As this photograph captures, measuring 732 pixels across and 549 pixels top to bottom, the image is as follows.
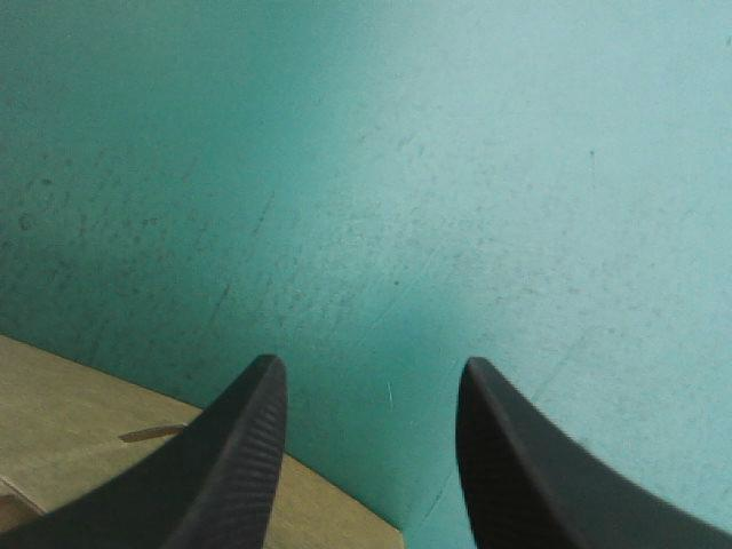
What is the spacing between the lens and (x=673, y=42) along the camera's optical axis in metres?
0.281

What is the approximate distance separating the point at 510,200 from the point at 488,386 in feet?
0.634

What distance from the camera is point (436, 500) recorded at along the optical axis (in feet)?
0.907

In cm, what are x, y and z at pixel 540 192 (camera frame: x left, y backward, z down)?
(-8.7, -28.2, -2.8)

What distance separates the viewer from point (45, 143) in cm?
30.8

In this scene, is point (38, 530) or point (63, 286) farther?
point (63, 286)

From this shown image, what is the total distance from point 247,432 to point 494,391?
43 millimetres

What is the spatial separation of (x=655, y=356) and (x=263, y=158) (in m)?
0.217

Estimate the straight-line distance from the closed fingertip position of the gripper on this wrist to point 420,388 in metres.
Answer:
0.165

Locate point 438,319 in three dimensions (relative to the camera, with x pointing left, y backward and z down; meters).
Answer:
(-0.037, -0.283, 0.036)

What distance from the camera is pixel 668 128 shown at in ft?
0.912

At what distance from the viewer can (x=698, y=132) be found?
10.88 inches

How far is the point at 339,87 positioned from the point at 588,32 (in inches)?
5.04

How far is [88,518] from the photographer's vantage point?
6.4 centimetres

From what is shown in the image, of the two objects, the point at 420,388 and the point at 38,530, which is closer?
the point at 38,530

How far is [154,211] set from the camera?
30.0 cm

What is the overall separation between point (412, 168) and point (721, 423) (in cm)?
18.9

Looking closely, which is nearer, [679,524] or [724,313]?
[679,524]

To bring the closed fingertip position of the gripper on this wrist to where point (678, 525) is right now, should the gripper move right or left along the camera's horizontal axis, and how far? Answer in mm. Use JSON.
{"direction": "right", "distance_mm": 34}

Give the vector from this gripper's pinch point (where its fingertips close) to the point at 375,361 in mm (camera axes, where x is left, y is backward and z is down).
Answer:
(-4, -162, 25)

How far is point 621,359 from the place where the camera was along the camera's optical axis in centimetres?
27.2

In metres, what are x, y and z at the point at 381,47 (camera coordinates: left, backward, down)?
(-0.009, -0.295, -0.105)

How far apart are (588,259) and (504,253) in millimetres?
40

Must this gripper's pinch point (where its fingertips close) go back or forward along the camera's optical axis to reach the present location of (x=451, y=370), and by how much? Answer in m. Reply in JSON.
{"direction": "forward", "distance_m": 0.158}

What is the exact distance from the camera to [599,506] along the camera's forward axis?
69 mm
